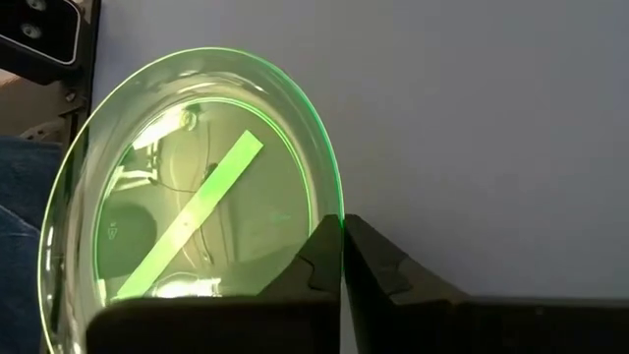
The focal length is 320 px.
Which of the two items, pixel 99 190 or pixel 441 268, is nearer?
pixel 441 268

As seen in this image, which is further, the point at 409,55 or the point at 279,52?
the point at 279,52

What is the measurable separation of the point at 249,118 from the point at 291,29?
0.044 m

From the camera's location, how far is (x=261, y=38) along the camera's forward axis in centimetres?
14.9

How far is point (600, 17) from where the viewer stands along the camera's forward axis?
3.84 inches

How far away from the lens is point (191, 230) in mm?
140

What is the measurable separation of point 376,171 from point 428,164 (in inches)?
0.70

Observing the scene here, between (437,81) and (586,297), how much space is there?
7.8 centimetres

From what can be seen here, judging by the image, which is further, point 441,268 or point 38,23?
point 38,23

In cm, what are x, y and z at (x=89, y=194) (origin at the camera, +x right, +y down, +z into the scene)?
(-10.9, 0.8, 15.8)

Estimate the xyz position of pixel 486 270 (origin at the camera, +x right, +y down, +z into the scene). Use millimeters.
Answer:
(53, 28, 97)

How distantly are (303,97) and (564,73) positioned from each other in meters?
0.087

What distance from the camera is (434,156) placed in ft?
0.358

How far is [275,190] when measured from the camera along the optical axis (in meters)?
0.131

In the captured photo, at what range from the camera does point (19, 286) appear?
0.597 feet

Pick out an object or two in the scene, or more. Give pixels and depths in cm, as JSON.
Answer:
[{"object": "plate", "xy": [192, 210], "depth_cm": 14.2}]

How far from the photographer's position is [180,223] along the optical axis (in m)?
0.143

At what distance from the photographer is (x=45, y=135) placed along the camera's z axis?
0.636ft
